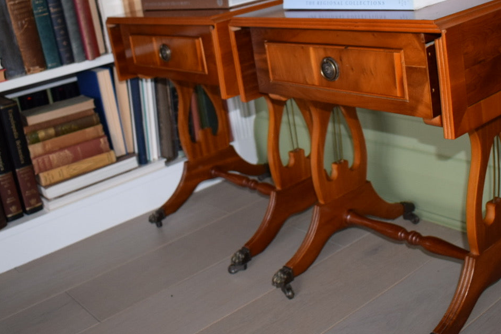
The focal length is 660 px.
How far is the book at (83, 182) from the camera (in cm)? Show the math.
Edge pixels: (42, 195), (137, 161)
Actual size ≈ 29.1 cm
Size in the image = √((137 − 42)² + (195 − 161)²) = 101 px
Distance = focal length × actual size / size in the image = 660 × 29.1 / 101 = 190.2 cm
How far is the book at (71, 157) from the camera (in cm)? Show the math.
Edge pixels: (33, 167), (108, 142)
Actual size ≈ 22.3 cm
Size in the image = √((108 − 33)² + (167 − 142)²) = 79 px
Distance = focal length × actual size / size in the image = 660 × 22.3 / 79 = 186.3 cm
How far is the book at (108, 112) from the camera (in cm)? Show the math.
Edge pixels: (97, 68), (117, 156)
Actual size ≈ 26.7 cm
Size in the image = √((117 − 97)² + (156 − 68)²) = 90 px
Distance = focal length × actual size / size in the image = 660 × 26.7 / 90 = 195.8 cm
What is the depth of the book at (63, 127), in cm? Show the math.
Edge pixels: (26, 137), (98, 116)
Actual size ≈ 21.4 cm
Size in the image = √((98 − 26)² + (137 − 116)²) = 75 px
Distance = focal length × actual size / size in the image = 660 × 21.4 / 75 = 188.3 cm
